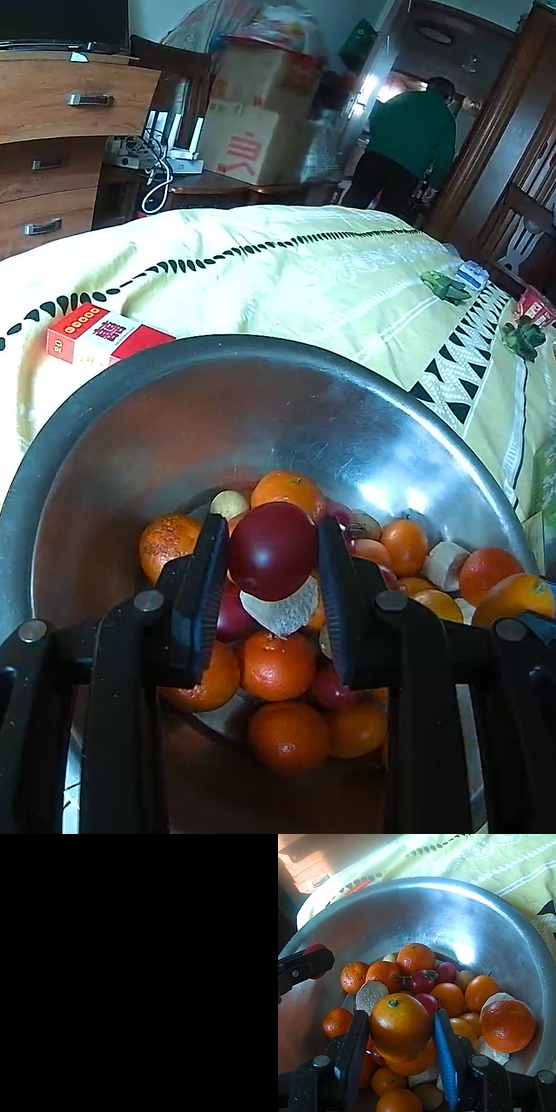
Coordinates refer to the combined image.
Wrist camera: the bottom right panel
Q: Quick sanity check: the steel basin at (474, 902) more than 10 centimetres out from the camera?
A: Yes.
Q: The spot at (385, 841) or the orange at (400, 1026): which one is farther away from the camera?
A: spot at (385, 841)
Q: From the camera's point of view, which is nearer: the spot at (296, 986) or the spot at (324, 1102)?
A: spot at (324, 1102)
Q: Compute the depth of the spot at (345, 851) in camera coordinates. Give it in cm. Just the number.
A: 95.5
Q: Give me the range from the camera to the spot at (288, 1046). Give it in cm. Just the number.
A: 19.7
Q: Give an estimate of the distance between the steel basin at (474, 902) and the spot at (412, 884). Give it in cm. Just the number.
A: 7.6
Q: Please estimate how far the spot at (385, 841) lies from the orange at (400, 1026). Give it in cm. Just the number.
A: 115.9
